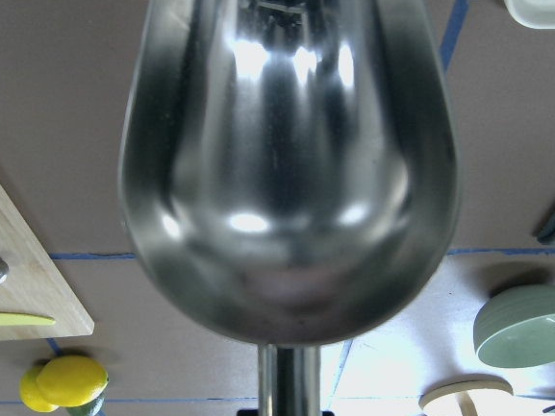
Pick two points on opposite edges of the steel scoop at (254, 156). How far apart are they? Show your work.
Actual span ≈ 9.9 cm
Edge pixels: (121, 156), (455, 156)
Span in the image = 455 - 121 = 334 px
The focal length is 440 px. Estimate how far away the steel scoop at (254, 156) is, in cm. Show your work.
Distance = focal length × actual span / span in the image = 440 × 9.9 / 334 = 13.0 cm
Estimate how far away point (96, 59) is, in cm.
30.0
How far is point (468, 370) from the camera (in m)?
0.68
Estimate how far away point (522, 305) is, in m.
0.47
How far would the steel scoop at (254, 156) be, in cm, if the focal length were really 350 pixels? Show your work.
Distance = focal length × actual span / span in the image = 350 × 9.9 / 334 = 10.4 cm
